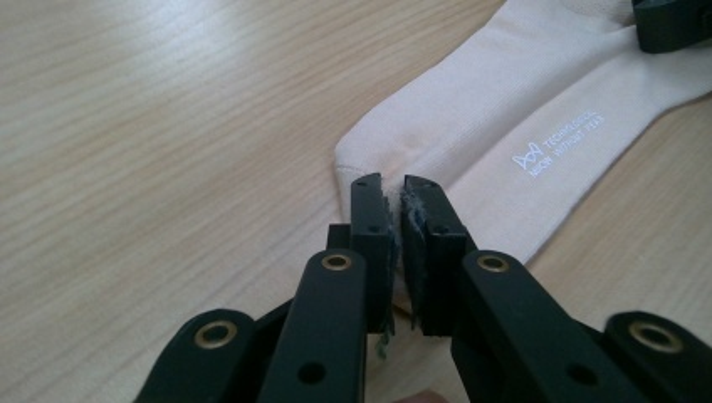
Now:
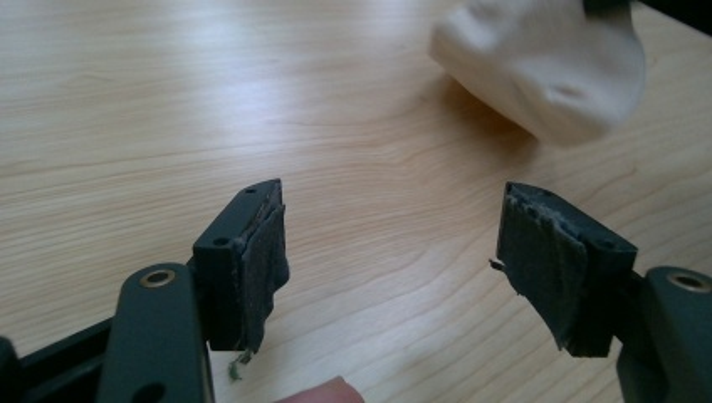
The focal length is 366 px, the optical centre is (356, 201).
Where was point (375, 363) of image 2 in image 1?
[94, 88]
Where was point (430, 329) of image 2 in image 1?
[154, 59]
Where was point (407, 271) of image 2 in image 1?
[141, 21]
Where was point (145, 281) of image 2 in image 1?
on the gripper
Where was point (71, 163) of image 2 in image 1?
out of view
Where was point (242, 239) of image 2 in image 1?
on the gripper
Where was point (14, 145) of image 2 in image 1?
out of view
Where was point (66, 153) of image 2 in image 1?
out of view
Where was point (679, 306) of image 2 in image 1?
on the gripper
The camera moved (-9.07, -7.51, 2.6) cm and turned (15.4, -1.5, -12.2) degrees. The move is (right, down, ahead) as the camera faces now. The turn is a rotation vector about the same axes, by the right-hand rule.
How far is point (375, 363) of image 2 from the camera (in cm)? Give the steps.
Same point in image 1: (94, 88)
Lens distortion: small
Without the rotation = (94, 88) rotated by (-15.4, 1.5, 12.2) degrees = (141, 143)
Parallax in x = 141 − 375 = -234 px
Pixels from centre = 141 − 356 = -215 px
Depth = (focal length × move right − pixels from centre × move ahead) ÷ parallax = (366 × (-9.07) − (-215) × 2.6) ÷ (-234) = (-3319.62 − (-559)) ÷ (-234) = -2760.62 ÷ (-234) = 11.8 cm
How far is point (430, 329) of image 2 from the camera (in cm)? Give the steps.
Same point in image 1: (154, 59)
Lens distortion: small
Without the rotation = (154, 59) rotated by (-15.4, 1.5, 12.2) degrees = (202, 130)
Parallax in x = 202 − 430 = -228 px
Pixels from centre = 202 − 356 = -154 px
Depth = (focal length × move right − pixels from centre × move ahead) ÷ parallax = (366 × (-9.07) − (-154) × 2.6) ÷ (-228) = (-3319.62 − (-400.4)) ÷ (-228) = -2919.22 ÷ (-228) = 12.8 cm
